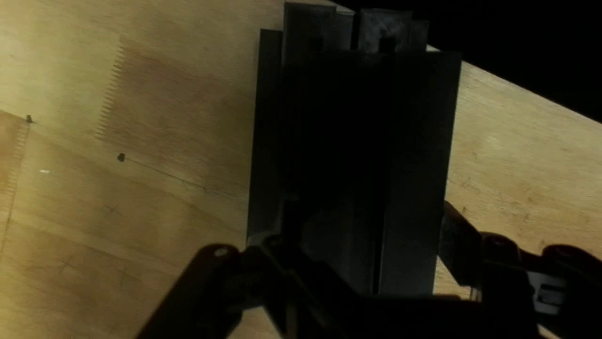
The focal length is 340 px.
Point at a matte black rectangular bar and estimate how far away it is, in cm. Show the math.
Position in the image: (427, 71)
Edges: (389, 169), (446, 176)
Span in the image = sqrt((446 - 389)^2 + (176 - 169)^2) = 57 px
Actual span ≈ 2.4 cm
Distance from the camera = focal length * actual span / span in the image = 340 * 2.4 / 57 = 14.3 cm
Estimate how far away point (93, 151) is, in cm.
24.1
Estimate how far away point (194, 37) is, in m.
0.225
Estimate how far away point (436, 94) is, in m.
0.133
